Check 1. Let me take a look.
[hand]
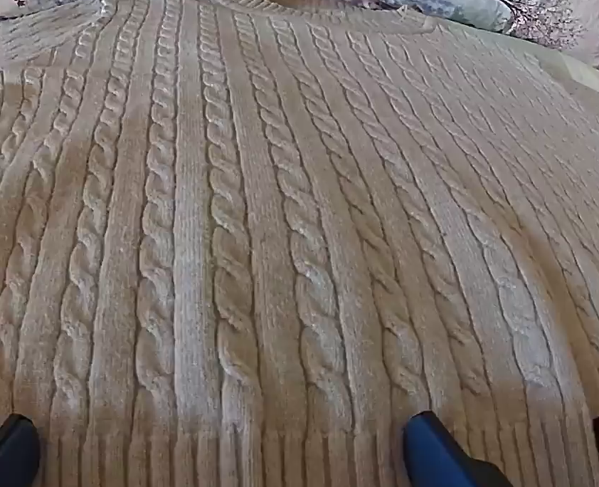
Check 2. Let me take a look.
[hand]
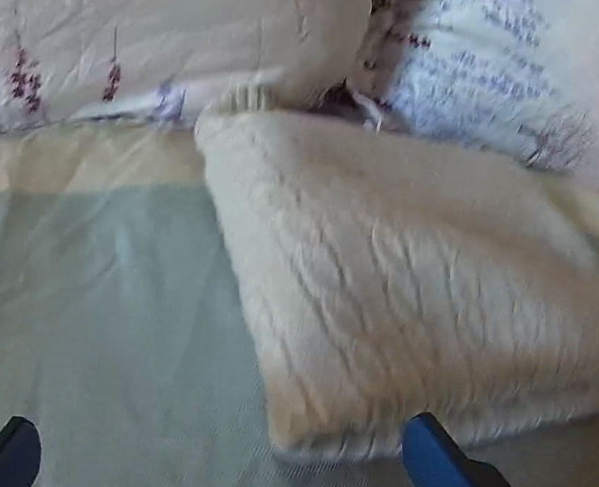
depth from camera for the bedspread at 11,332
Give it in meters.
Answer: about 0.145 m
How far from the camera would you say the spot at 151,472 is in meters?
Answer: about 0.122 m
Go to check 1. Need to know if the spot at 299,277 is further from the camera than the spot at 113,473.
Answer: yep
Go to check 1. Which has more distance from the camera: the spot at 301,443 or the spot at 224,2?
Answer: the spot at 224,2
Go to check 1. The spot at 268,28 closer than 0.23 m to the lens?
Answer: nope
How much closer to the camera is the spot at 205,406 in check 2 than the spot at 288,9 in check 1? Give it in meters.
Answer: 0.205 m
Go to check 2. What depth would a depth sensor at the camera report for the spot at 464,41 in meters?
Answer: about 0.354 m
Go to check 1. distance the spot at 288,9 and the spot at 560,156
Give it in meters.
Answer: about 0.250 m
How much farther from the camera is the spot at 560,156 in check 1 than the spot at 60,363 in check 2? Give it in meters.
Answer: 0.111 m
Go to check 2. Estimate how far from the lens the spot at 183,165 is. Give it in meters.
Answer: about 0.253 m
